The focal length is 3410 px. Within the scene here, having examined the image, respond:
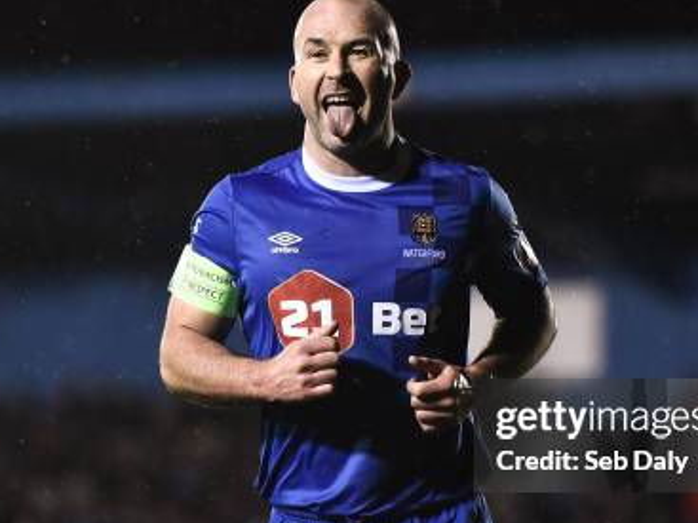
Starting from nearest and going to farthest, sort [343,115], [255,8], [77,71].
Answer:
1. [343,115]
2. [255,8]
3. [77,71]

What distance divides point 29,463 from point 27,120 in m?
3.05

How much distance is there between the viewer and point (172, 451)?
29.3m

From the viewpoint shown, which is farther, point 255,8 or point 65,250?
point 65,250

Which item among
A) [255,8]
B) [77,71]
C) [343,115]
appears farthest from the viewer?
[77,71]

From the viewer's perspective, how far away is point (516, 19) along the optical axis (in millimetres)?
25624

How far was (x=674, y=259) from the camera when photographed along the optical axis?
28877 millimetres

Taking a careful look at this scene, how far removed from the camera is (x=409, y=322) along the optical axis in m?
6.03

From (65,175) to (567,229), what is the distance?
4.63 metres

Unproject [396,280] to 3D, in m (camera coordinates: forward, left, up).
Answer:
(6.04, -0.08, -0.03)

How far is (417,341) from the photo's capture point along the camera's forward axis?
19.8ft

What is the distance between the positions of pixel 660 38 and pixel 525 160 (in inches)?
82.8

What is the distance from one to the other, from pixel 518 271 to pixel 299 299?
0.55m

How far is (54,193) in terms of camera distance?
30744 mm

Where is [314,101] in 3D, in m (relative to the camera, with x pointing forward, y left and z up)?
(6.02, 0.06, 0.28)

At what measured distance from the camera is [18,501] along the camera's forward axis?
1151 inches

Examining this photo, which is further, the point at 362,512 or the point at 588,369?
the point at 588,369

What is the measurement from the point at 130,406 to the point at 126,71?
3.00 meters

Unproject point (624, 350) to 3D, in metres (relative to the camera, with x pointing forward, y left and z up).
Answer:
(27.68, -2.24, -0.73)

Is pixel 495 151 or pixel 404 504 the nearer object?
pixel 404 504

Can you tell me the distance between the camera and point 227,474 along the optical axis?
1120 inches

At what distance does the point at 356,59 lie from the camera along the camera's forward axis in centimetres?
598

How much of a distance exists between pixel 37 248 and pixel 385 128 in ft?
85.0
